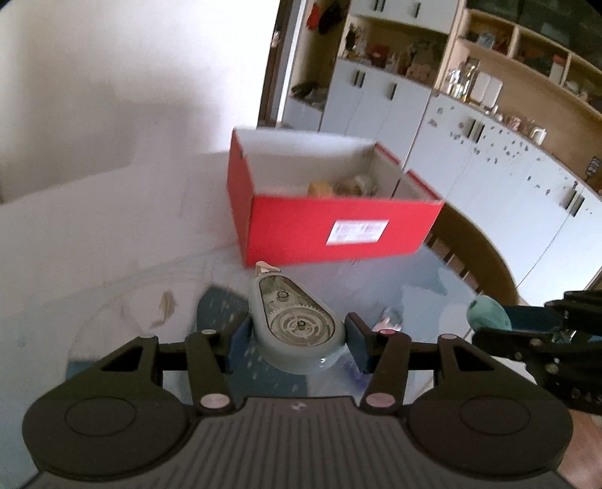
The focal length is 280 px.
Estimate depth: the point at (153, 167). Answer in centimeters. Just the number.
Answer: 48.5
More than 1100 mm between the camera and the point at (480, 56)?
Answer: yes
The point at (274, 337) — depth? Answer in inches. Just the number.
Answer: 4.9
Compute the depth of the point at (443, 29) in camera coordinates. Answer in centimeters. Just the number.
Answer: 128.9
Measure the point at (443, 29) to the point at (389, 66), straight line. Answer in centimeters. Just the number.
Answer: 76.4
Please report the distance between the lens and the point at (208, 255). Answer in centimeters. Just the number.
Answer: 34.9
